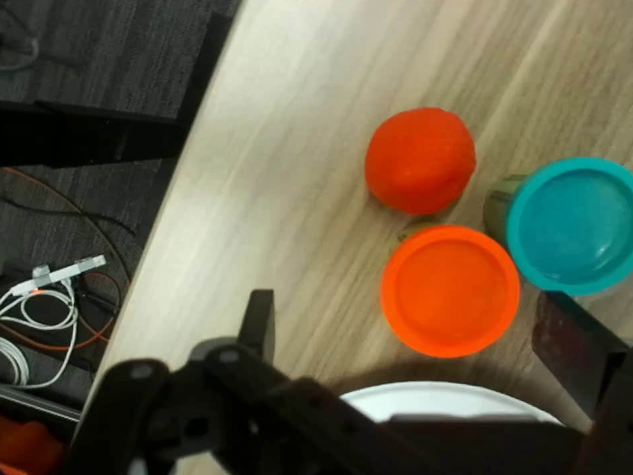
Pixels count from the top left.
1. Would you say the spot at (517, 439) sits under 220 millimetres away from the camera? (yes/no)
Yes.
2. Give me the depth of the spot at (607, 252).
Around 182 millimetres.
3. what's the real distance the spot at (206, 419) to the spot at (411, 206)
Around 118 millimetres.
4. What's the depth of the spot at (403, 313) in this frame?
Around 189 millimetres.
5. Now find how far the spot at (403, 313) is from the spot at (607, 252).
Around 78 millimetres.
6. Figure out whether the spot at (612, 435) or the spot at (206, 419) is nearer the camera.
The spot at (612, 435).
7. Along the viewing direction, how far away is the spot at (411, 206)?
Around 197 millimetres.
